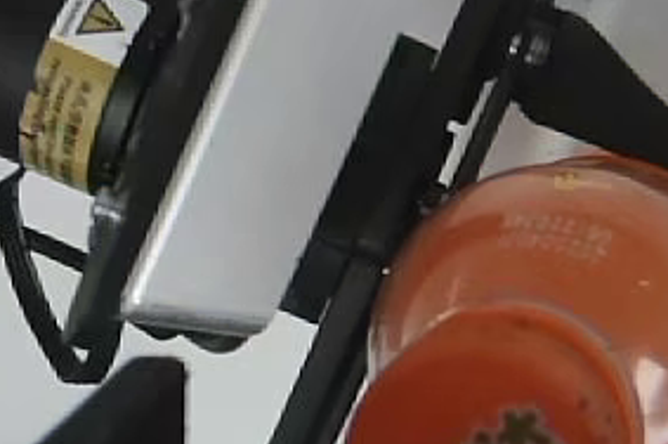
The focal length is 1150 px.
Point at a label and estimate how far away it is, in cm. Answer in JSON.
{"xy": [100, 20], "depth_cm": 22.8}
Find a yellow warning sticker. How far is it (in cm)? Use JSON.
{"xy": [69, 90], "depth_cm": 22.7}
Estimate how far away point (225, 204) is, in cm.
16.6
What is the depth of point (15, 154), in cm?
24.1
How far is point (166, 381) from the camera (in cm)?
10.9
